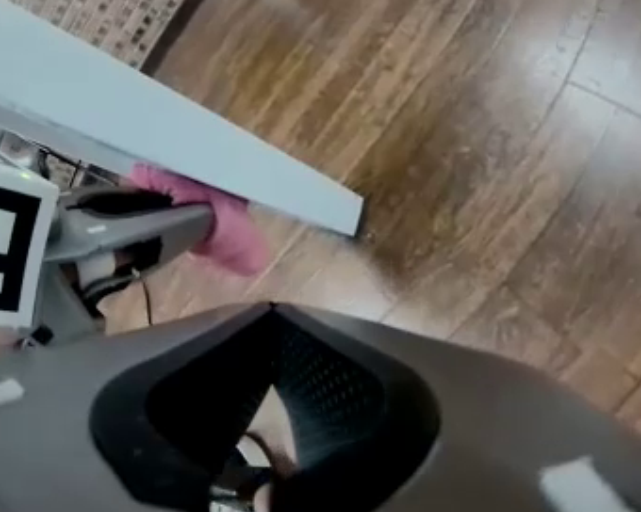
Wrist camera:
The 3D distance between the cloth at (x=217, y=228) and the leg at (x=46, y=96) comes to 14.3 centimeters.
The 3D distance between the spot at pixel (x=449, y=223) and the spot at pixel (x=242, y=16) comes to 92.8 centimeters.
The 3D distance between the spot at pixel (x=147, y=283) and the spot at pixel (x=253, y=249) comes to 61.4 centimeters.
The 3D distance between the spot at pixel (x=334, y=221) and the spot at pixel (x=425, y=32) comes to 31.6 centimeters.
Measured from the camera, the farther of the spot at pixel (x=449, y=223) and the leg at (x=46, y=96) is the spot at pixel (x=449, y=223).
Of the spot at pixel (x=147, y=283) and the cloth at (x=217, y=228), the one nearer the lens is the cloth at (x=217, y=228).
